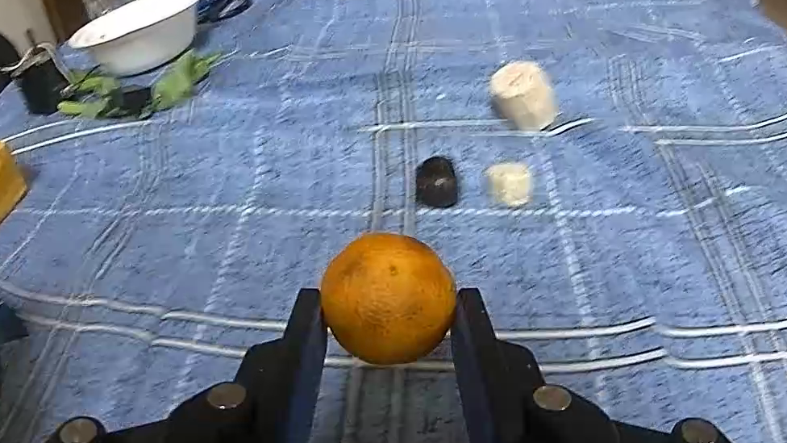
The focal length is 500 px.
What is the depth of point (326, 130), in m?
0.30
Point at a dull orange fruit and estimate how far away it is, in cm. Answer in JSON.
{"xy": [389, 294], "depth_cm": 10.5}
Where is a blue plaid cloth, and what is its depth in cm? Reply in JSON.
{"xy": [729, 250], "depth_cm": 18.4}
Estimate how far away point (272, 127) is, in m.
0.31
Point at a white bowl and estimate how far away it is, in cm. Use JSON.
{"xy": [142, 35], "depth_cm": 40.2}
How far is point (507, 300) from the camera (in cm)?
18.7
